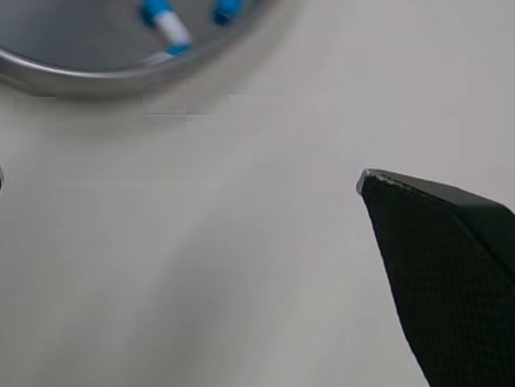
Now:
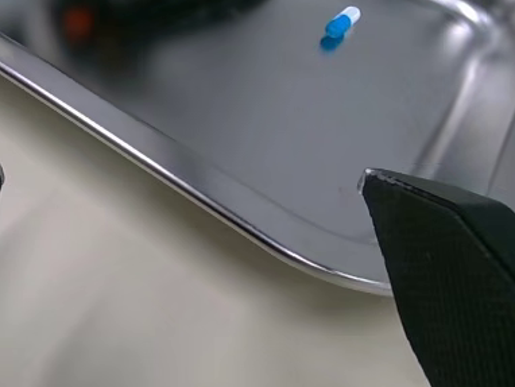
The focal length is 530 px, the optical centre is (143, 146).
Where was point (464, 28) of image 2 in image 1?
out of view
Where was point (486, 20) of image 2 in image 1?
out of view
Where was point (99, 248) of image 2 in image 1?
out of view
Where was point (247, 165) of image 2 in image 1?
out of view
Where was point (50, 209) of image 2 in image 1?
out of view
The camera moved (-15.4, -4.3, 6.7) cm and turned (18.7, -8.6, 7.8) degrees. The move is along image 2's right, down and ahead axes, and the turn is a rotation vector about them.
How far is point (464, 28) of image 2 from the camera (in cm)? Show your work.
Match in image 1: out of view, so can't triangulate
Depth: about 23.7 cm
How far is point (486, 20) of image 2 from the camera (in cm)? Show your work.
Match in image 1: out of view, so can't triangulate
Depth: about 23.4 cm
